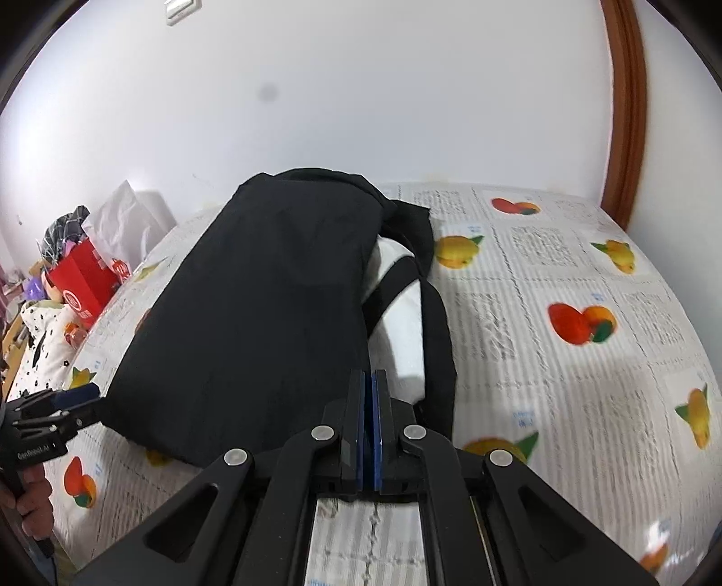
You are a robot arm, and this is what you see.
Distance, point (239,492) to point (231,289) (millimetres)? 172
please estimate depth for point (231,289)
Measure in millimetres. 196
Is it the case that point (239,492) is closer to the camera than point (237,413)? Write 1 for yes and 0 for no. 1
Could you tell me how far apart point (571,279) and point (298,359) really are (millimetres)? 286
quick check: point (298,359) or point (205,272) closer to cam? point (298,359)
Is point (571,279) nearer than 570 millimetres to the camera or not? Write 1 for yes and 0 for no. 1
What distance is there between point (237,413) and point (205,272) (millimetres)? 147
